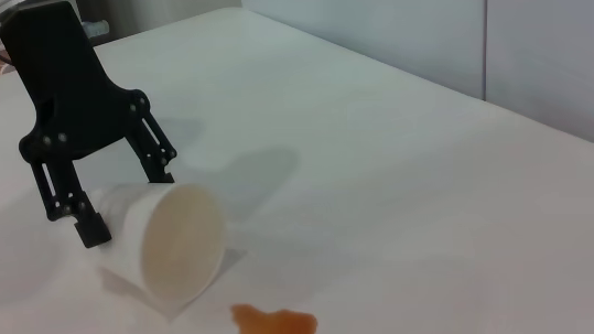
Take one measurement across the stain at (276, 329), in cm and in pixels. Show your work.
True size ≈ 4.5 cm
Opposite edges: (238, 329), (315, 329)
Size in the image = 315 - 238 = 77 px
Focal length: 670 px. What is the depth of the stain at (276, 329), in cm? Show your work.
Distance from the camera = focal length × true size / size in the image = 670 × 4.5 / 77 = 39.2 cm
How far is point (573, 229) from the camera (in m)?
0.434
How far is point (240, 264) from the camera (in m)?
0.443
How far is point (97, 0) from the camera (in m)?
2.020
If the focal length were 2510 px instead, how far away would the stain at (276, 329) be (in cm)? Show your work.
Distance from the camera = focal length × true size / size in the image = 2510 × 4.5 / 77 = 146.7 cm
